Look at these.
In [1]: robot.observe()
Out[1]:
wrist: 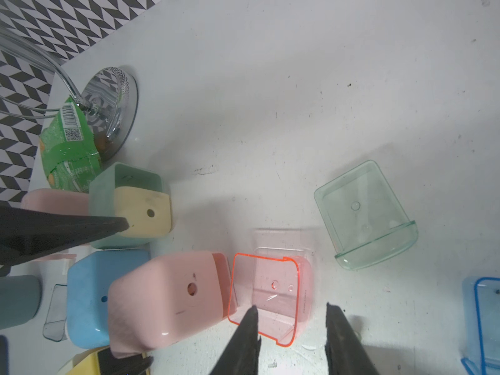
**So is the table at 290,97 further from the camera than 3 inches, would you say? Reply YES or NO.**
YES

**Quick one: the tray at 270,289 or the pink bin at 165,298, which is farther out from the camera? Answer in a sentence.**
Of the two, the pink bin at 165,298 and the tray at 270,289, the farther is the tray.

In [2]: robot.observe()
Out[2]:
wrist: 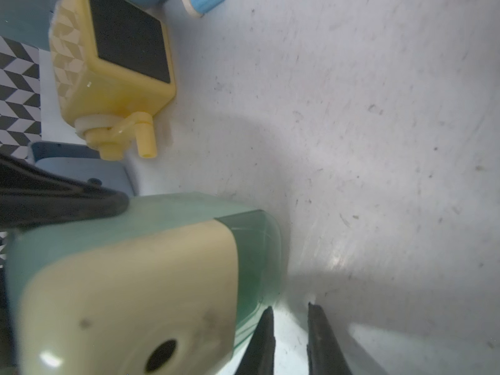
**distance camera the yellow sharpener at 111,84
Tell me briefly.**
The yellow sharpener at 111,84 sits 5.2 inches from the camera.

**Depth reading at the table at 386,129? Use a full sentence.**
The camera's distance to the table at 386,129 comes out to 2.7 inches.

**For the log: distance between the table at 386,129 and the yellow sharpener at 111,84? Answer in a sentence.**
A straight line from the table at 386,129 to the yellow sharpener at 111,84 would be 5.8 inches long.

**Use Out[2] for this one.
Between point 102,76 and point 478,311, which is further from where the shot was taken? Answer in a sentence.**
Comparing how far point 478,311 and point 102,76 are from the camera, the farther is point 102,76.

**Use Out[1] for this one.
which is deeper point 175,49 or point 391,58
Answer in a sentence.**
Comparing point 391,58 and point 175,49, the more distant object is point 175,49.

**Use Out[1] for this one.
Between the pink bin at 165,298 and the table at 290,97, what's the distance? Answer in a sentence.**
The straight-line distance between the pink bin at 165,298 and the table at 290,97 is 7.7 inches.

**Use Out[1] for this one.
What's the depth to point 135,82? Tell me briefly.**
From the lens, point 135,82 is about 14.6 inches away.

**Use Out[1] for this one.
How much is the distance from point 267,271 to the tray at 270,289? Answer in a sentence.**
The distance separating point 267,271 and the tray at 270,289 is roughly 0.6 inches.

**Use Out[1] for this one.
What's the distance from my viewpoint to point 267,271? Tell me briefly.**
The depth of point 267,271 is 7.2 inches.

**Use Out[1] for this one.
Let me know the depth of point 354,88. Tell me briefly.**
Point 354,88 appears at a camera distance of 7.1 inches.

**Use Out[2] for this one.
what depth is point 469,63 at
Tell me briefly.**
Point 469,63 appears at a camera distance of 2.2 inches.

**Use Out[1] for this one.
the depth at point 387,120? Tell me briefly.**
The depth of point 387,120 is 6.3 inches.

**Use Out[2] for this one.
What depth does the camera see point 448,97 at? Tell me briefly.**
Point 448,97 is at a depth of 2.3 inches.

